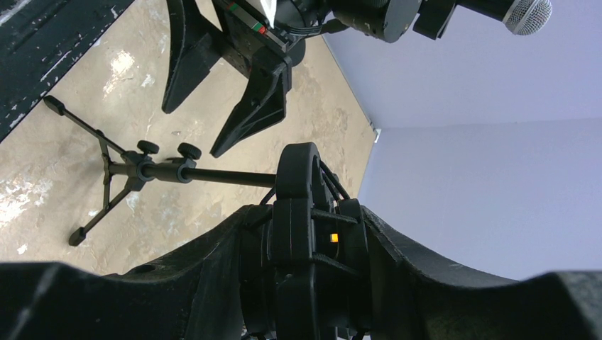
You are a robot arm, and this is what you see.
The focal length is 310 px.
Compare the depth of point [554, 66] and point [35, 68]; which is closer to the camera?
point [35, 68]

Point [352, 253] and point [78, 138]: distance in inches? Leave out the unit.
14.7

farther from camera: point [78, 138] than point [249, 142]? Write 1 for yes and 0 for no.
0

